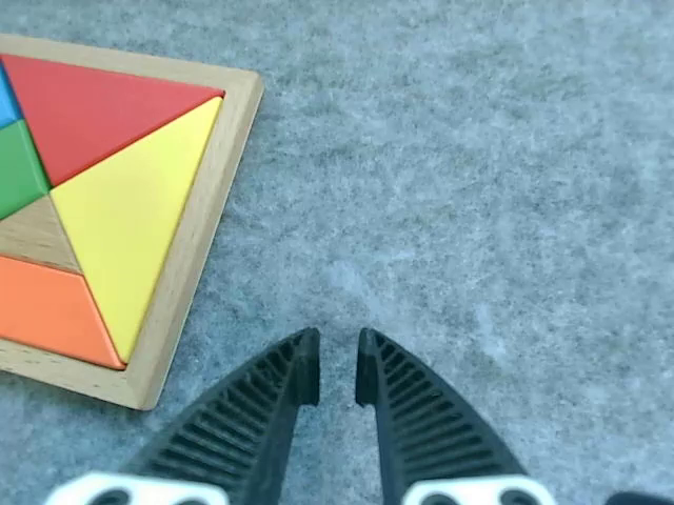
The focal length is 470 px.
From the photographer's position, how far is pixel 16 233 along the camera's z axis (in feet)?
0.531

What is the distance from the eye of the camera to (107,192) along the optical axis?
0.163 metres

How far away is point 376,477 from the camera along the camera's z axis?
0.139 meters

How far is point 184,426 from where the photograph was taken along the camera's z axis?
0.087 metres

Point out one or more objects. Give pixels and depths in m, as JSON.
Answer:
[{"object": "yellow triangle", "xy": [132, 217], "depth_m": 0.160}]

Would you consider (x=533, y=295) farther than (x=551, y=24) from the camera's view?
No

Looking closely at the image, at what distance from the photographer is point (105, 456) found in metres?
0.147

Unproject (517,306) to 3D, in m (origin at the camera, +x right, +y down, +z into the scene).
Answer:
(0.053, 0.017, 0.149)

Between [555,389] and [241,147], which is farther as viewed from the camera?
[241,147]

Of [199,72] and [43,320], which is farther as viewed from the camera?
[199,72]

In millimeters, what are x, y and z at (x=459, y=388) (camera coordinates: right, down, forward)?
(34, 41, 144)

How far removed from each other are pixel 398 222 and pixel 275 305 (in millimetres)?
49

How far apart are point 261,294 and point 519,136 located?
10.3 centimetres

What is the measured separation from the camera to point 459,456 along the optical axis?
86 mm

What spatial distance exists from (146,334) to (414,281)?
8.6 cm

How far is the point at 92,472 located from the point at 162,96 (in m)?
0.128

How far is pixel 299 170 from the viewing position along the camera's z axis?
0.554 ft

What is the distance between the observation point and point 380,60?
179mm
